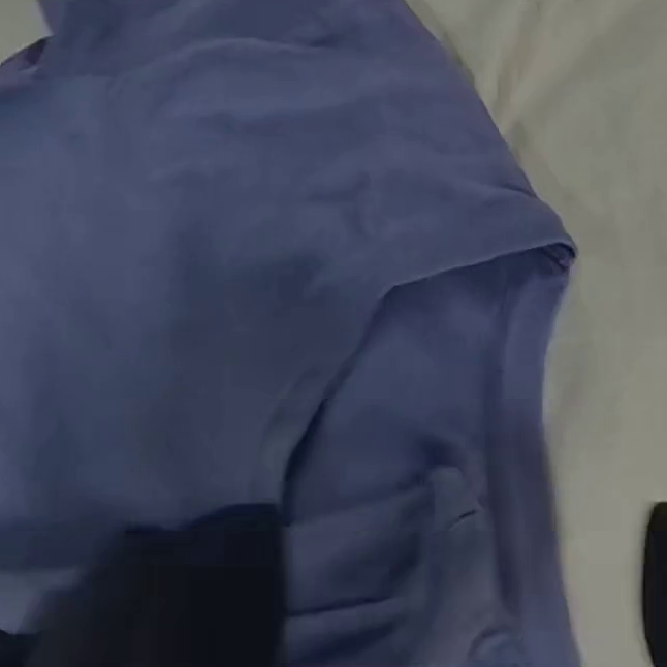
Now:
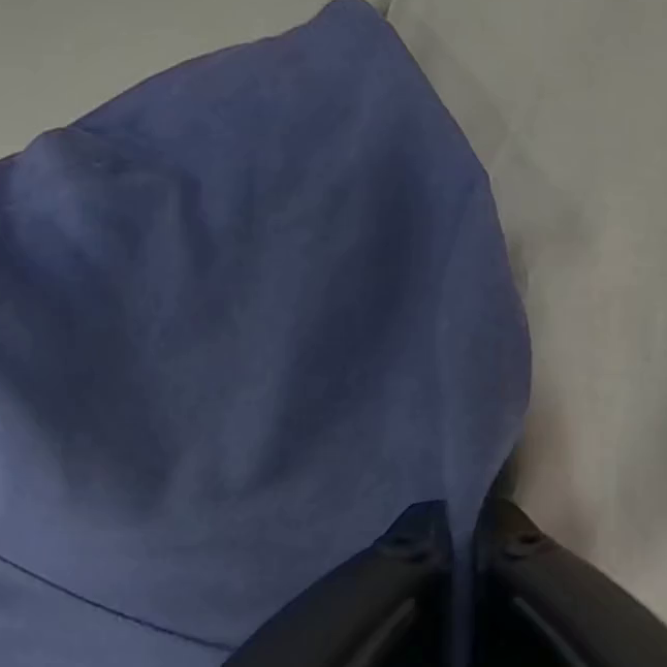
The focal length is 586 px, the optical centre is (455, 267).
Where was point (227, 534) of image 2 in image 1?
[157, 149]
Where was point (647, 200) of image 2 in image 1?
out of view
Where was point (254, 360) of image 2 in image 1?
[177, 75]
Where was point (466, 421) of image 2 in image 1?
[288, 70]
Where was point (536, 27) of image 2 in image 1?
out of view
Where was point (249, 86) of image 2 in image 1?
out of view
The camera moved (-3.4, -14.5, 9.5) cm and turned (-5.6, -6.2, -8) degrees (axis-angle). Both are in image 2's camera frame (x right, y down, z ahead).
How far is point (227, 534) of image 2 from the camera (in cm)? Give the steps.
Same point in image 1: (157, 149)
Lens distortion: too large to triangulate
Estimated depth ≈ 12.2 cm
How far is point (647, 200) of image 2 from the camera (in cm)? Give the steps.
Same point in image 1: out of view, so can't triangulate
Estimated depth ≈ 15.1 cm
